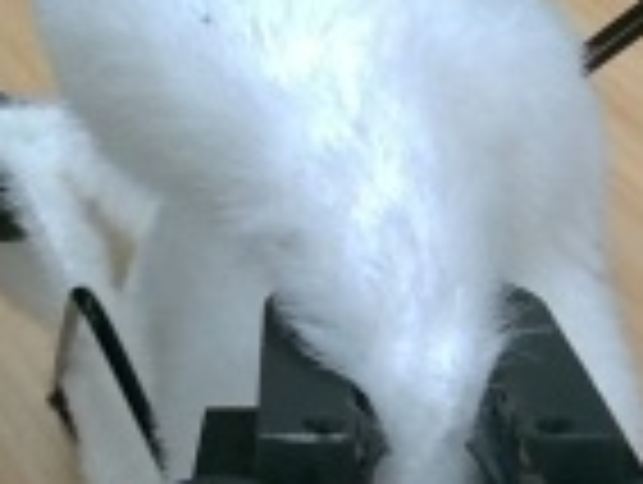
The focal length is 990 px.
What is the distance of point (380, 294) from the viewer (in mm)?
95

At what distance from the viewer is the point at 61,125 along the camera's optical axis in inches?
9.46

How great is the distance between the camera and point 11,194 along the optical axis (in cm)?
22.8

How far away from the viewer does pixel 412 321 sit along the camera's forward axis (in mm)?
94

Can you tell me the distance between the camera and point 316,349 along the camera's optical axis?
9.6cm

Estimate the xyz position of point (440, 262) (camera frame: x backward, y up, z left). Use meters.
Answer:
(-0.099, -0.002, -0.012)

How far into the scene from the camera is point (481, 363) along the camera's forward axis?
9.4 cm

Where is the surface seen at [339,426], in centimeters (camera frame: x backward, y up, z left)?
(-8.3, -1.6, -0.2)

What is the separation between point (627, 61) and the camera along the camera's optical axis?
1.451 ft

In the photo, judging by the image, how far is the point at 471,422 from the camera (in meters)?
0.090

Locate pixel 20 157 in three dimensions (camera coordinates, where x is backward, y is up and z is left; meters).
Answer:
(-0.231, 0.019, 0.070)

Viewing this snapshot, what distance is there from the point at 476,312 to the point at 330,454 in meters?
0.024

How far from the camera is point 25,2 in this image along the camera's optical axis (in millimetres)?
466
